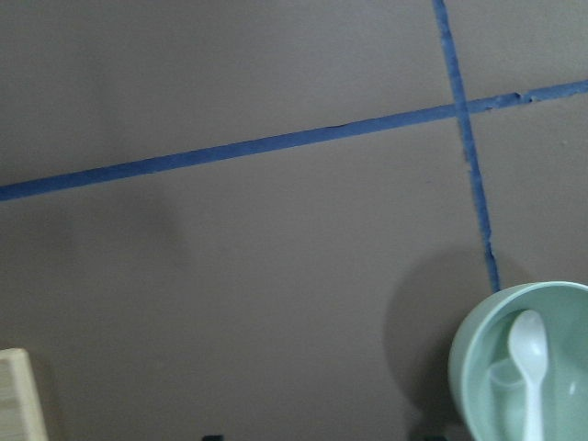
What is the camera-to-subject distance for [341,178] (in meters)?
0.323

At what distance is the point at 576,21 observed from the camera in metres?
0.346

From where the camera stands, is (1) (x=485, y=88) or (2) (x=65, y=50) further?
(1) (x=485, y=88)

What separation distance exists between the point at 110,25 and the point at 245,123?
0.378 feet

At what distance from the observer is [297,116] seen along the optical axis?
0.317 m

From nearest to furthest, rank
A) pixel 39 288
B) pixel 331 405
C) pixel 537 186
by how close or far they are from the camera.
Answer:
pixel 39 288, pixel 331 405, pixel 537 186

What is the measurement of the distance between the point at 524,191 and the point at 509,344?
122 millimetres

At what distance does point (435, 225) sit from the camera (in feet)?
1.102

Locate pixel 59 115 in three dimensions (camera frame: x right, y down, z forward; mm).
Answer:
(-163, -75, 295)

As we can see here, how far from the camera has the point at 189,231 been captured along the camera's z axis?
0.308 m

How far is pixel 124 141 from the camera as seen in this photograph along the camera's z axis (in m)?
0.301

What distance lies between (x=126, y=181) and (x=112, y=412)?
0.537 ft

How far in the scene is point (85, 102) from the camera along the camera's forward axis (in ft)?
0.976

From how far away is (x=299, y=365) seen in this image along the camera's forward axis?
32.0 centimetres

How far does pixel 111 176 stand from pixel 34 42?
0.105 m

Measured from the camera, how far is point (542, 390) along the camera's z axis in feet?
1.107

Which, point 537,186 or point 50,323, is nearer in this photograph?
point 50,323

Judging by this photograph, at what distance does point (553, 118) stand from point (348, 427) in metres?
0.296

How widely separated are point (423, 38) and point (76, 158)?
27.2 centimetres

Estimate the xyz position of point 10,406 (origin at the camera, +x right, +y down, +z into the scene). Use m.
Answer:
(-0.187, 0.121, 0.280)

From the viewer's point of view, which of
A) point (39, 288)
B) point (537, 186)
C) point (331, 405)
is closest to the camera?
point (39, 288)

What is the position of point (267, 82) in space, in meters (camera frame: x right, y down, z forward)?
(-0.020, -0.103, 0.314)
